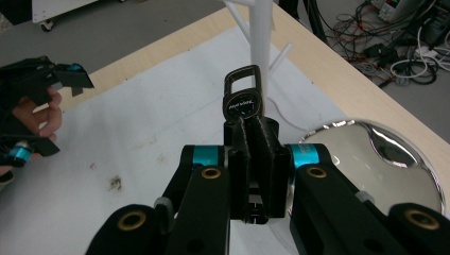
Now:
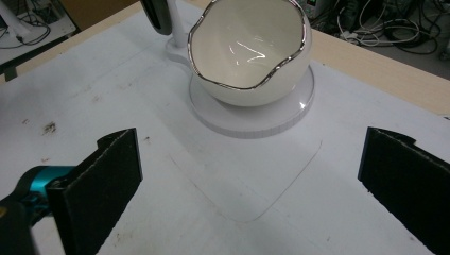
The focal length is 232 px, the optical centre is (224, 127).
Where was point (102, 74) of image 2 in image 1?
[169, 124]
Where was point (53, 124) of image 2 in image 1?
[119, 180]
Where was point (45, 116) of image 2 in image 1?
[111, 165]
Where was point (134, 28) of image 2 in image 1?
[205, 63]
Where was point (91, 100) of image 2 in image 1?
[157, 158]
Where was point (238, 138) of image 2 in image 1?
out of view
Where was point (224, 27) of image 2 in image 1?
[323, 143]
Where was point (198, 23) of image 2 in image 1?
hidden
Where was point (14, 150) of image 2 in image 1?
[83, 200]
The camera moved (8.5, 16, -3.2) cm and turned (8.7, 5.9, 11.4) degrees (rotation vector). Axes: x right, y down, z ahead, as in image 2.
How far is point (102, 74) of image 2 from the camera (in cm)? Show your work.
Same point in image 1: (169, 124)
Lens distortion: small
Without the rotation = (169, 124) rotated by (-8.7, -5.9, -11.4) degrees = (146, 174)
Disparity in y = 174 - 74 = 100 px
Pixels from centre = 174 - 127 = 47 px
Depth = (focal length · move down - pixels from centre · move ahead) / disparity = (232 · 16 - 47 · (-3.2)) / 100 = (3712 - (-150.4)) / 100 = 3862.4 / 100 = 38.6 cm
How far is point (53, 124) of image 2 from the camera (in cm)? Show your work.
Same point in image 1: (119, 180)
Lens distortion: small
Without the rotation = (119, 180) rotated by (-8.7, -5.9, -11.4) degrees = (100, 248)
Disparity in y = 248 - 124 = 124 px
Pixels from centre = 248 - 127 = 121 px
Depth = (focal length · move down - pixels from centre · move ahead) / disparity = (232 · 16 - 121 · (-3.2)) / 124 = (3712 - (-387.2)) / 124 = 4099.2 / 124 = 33.1 cm
